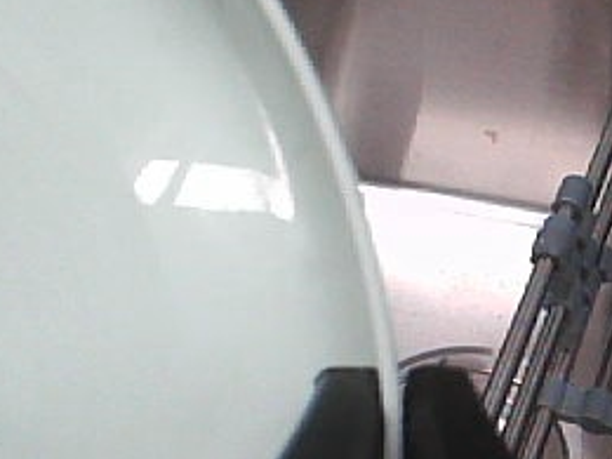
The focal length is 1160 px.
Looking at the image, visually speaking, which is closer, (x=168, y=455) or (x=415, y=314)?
(x=168, y=455)

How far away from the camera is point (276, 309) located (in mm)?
150

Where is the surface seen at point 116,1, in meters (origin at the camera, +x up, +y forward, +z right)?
(0.030, 0.153, -0.025)

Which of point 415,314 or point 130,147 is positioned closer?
point 130,147

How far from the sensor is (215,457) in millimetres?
153

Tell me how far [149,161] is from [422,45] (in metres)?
0.48

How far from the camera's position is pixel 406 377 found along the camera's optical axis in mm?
114

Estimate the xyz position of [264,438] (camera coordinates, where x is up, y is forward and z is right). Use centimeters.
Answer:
(-2.7, 15.1, -0.5)

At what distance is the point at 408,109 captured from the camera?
655mm

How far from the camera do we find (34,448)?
0.16 metres

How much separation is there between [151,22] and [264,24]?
0.064 ft

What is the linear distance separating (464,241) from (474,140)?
59 millimetres

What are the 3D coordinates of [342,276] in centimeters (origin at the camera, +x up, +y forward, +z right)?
(-0.6, 13.9, 0.4)

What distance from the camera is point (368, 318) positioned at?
0.13 metres

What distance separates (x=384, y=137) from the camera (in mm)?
688

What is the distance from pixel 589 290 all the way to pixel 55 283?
1.013ft

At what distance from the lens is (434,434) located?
101 millimetres

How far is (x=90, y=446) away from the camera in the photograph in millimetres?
160

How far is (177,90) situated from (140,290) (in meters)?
0.03
